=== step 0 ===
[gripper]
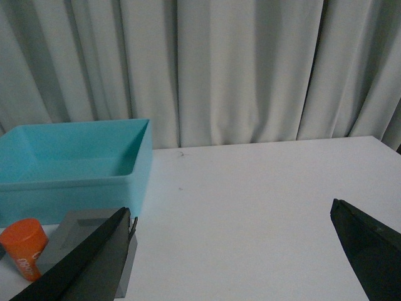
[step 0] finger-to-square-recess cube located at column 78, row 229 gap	0.316 m.
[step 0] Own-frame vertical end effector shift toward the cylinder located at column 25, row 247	Down.
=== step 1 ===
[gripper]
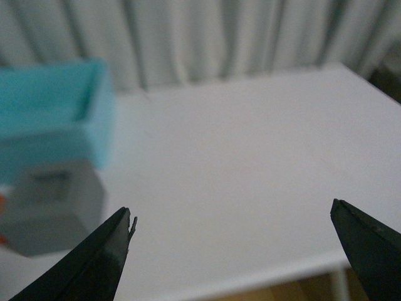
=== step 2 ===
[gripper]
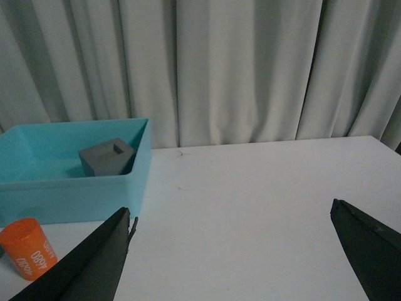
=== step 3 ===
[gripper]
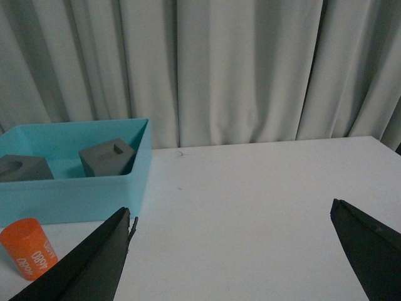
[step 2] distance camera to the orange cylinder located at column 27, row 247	0.321 m.
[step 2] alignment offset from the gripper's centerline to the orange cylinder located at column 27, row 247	Left: 0.234 m / down: 0.197 m.
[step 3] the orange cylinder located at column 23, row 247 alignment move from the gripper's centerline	Left: 0.237 m / down: 0.194 m.
